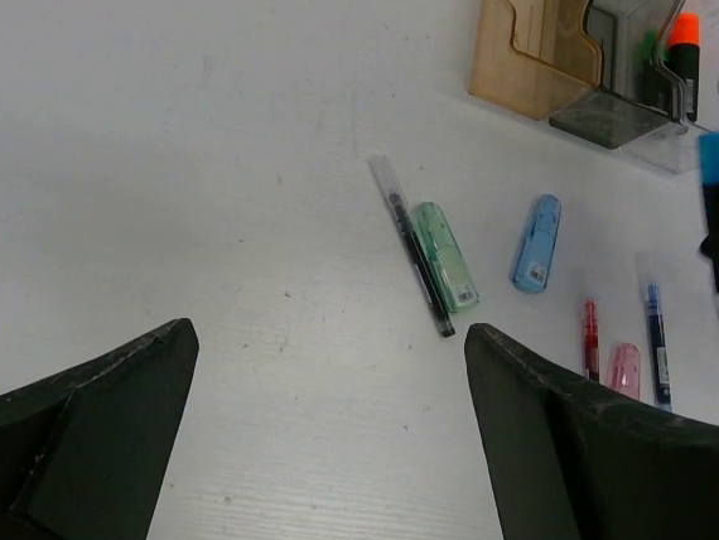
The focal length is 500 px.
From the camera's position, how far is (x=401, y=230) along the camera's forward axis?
0.37m

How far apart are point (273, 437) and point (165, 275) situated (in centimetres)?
12.2

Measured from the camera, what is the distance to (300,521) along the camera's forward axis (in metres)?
0.30

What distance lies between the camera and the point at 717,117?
1.655 ft

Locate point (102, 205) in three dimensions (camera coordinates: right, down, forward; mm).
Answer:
(-160, -40, 303)

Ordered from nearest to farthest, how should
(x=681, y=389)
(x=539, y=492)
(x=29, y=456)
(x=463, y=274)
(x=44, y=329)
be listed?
(x=29, y=456), (x=539, y=492), (x=44, y=329), (x=463, y=274), (x=681, y=389)

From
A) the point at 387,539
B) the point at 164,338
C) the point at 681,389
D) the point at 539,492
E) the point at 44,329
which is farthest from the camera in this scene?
the point at 681,389

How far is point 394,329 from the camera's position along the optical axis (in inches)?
13.81

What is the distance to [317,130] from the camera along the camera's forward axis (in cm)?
36.2

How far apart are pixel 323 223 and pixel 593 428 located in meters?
0.29

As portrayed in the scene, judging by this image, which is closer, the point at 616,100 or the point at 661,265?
the point at 616,100

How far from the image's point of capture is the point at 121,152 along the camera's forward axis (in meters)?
0.31

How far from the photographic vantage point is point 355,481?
32.0cm

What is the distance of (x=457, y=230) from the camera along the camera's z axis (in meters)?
0.39

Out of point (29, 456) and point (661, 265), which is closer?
point (29, 456)

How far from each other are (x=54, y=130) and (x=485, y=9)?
1.171 feet

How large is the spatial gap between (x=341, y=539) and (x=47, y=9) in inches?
15.38

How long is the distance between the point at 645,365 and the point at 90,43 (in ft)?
1.60

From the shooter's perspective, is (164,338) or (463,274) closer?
(164,338)

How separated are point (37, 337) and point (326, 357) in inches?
6.80

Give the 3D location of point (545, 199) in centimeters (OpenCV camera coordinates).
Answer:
(15.2, -5.7, 40.8)

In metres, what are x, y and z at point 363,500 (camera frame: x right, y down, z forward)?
(0.003, 0.150, 0.319)

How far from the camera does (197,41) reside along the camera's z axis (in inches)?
13.59
